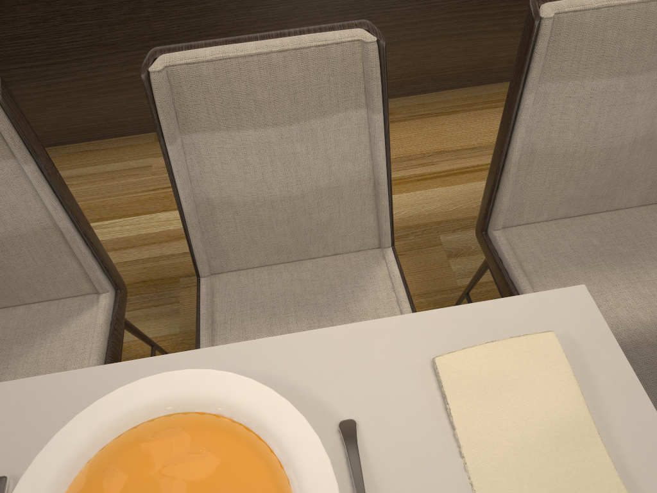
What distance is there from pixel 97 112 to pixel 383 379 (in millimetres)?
1791

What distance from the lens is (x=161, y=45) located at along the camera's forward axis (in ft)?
6.30

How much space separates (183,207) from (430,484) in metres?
0.63

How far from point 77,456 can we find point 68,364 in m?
0.48

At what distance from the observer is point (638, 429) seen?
1.92 ft

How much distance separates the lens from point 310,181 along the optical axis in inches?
39.3

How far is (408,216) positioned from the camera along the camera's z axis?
182cm

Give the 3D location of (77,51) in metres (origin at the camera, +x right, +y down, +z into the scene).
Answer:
(-0.83, -0.57, 1.89)

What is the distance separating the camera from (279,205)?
3.34 feet

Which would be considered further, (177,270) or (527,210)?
(177,270)

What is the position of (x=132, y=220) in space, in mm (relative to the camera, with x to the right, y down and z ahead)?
(-645, -7, 1871)

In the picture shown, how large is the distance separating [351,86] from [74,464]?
2.08ft

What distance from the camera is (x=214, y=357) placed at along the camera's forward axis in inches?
26.2

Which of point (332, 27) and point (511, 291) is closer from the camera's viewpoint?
point (332, 27)

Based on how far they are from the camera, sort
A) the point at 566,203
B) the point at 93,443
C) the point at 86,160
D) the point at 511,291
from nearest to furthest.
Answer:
the point at 93,443 < the point at 511,291 < the point at 566,203 < the point at 86,160

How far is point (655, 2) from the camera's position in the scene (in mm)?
883

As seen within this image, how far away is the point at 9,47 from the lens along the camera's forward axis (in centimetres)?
184

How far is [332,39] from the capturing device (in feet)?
2.79

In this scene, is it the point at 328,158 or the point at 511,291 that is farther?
the point at 511,291

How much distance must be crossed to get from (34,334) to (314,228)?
55cm

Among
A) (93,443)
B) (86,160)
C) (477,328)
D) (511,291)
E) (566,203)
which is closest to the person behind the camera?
(93,443)

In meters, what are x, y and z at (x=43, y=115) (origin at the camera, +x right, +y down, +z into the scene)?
(-1.02, -0.39, 2.04)

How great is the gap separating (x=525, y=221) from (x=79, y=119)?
1646 millimetres
